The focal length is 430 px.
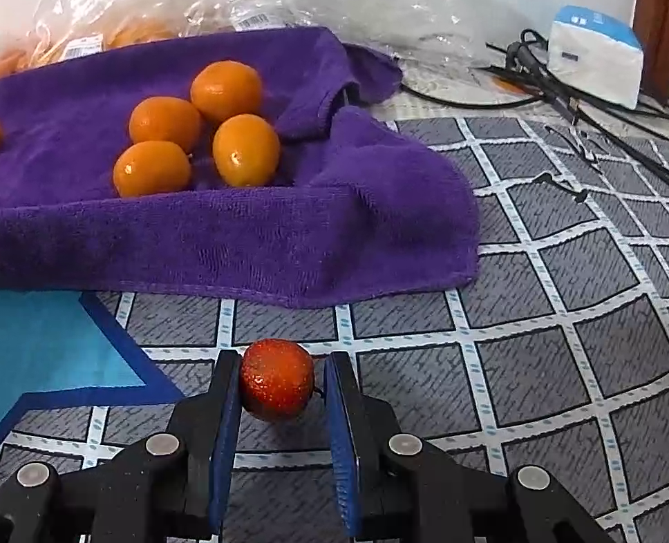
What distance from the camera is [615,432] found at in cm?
11.4

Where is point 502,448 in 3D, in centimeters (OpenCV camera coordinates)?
(5.3, 5.5, 11.7)

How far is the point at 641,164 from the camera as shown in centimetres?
23.0

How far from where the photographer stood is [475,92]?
0.280 metres

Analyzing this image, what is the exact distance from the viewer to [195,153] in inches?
8.43

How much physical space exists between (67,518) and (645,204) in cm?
28.6

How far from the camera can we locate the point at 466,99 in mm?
271

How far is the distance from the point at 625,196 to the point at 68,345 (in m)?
0.289

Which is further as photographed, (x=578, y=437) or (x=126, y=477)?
(x=578, y=437)

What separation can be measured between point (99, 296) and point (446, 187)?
5.70 inches

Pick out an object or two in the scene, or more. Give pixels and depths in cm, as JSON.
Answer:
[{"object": "small red-orange fruit", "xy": [277, 380], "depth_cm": 10.7}, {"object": "towel", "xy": [172, 228], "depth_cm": 14.3}]

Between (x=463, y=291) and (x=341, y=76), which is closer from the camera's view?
(x=463, y=291)

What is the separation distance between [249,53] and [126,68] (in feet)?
0.323

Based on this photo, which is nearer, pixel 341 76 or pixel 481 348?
pixel 481 348

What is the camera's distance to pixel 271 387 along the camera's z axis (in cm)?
10.6

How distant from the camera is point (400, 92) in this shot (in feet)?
0.919

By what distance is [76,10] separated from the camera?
31.0 centimetres

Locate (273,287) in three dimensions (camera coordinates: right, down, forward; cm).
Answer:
(-2.2, 0.6, 15.2)
